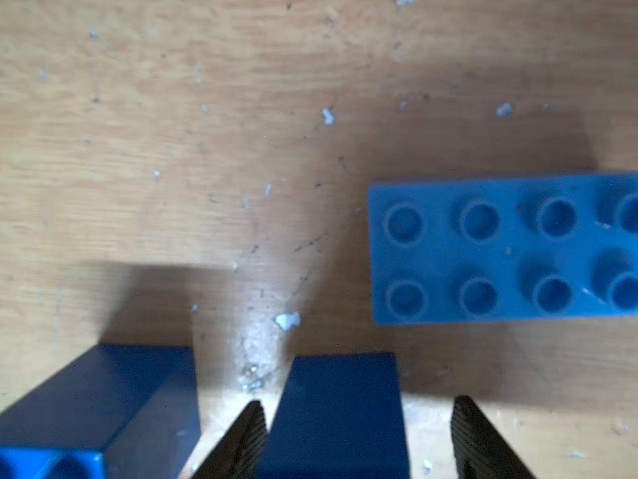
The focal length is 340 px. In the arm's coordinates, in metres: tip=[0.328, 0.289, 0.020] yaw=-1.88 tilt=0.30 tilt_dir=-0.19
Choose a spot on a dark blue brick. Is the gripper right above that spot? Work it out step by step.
Dark blue brick: pixel (337, 438)
Spot straight below the gripper: (352, 417)
Error right in the picture: about -0.003 m
Error up in the picture: about 0.012 m (measured parallel to the ground, though from here the point appears below the landing spot)
Picture right, in the arm's axes = (cos(yaw), sin(yaw)) = (cos(-1.88), sin(-1.88)) = (-0.304, -0.953)
Picture up, in the arm's axes = (-sin(yaw), cos(yaw)) = (0.953, -0.304)
Move = error right * picture right + error up * picture up = -0.003 * (-0.304, -0.953) + 0.012 * (0.953, -0.304) = (0.012, -0.001) m
Goal = tip + move = (0.328, 0.289) + (0.012, -0.001) = (0.340, 0.288) m
Length of the move = sqrt(0.012^2 + (-0.001)^2) = 0.012 m
Lined up (within 0.02 m)? 0.012 < 0.02, so yes
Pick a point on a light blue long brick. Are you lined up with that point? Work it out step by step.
Light blue long brick: pixel (511, 247)
Spot straight below the gripper: (352, 417)
Error right in the picture: about 0.036 m
Error up in the picture: about 0.048 m
Picture right, in the arm's axes = (cos(yaw), sin(yaw)) = (cos(-1.88), sin(-1.88)) = (-0.304, -0.953)
Picture up, in the arm's axes = (-sin(yaw), cos(yaw)) = (0.953, -0.304)
Move = error right * picture right + error up * picture up = 0.036 * (-0.304, -0.953) + 0.048 * (0.953, -0.304) = (0.035, -0.049) m
Goal = tip + move = (0.328, 0.289) + (0.035, -0.049) = (0.363, 0.240) m
Length of the move = sqrt(0.035^2 + (-0.049)^2) = 0.060 m
Lined up (within 0.02 m)? 0.060 >= 0.02, so no
